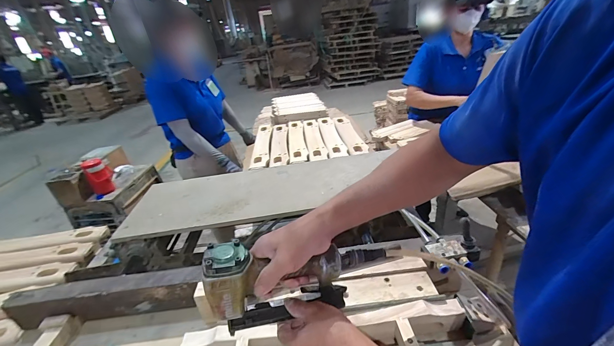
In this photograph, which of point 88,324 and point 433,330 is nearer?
point 433,330

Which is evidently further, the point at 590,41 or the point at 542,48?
the point at 542,48

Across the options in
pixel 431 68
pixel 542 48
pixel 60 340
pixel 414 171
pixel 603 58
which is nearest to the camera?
pixel 603 58

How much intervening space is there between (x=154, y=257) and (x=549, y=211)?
0.796 m

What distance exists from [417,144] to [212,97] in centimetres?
122.0

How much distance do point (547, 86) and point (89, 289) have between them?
80.9 cm

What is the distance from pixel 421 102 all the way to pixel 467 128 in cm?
112.9

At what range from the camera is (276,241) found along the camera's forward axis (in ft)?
1.260

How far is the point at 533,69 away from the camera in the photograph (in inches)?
9.94

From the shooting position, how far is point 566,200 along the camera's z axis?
237 millimetres

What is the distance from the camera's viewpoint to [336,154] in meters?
1.046

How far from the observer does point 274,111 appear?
1665 mm

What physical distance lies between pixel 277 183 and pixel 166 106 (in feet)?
2.253

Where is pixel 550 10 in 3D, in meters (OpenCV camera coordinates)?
(0.213, -0.142, 0.246)

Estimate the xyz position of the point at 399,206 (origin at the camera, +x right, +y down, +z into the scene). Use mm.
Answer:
(140, 50, 425)

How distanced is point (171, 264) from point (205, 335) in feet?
1.015

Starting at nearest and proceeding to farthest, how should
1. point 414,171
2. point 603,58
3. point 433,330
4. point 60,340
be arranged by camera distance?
point 603,58 → point 414,171 → point 433,330 → point 60,340

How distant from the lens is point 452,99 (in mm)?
1354

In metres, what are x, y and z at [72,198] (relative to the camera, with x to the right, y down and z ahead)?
(-1.335, 0.147, 1.603)

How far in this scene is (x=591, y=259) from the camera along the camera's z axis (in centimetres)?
21.6

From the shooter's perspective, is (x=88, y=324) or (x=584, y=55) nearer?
(x=584, y=55)

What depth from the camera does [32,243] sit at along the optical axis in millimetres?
926

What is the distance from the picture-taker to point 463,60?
1.321 metres
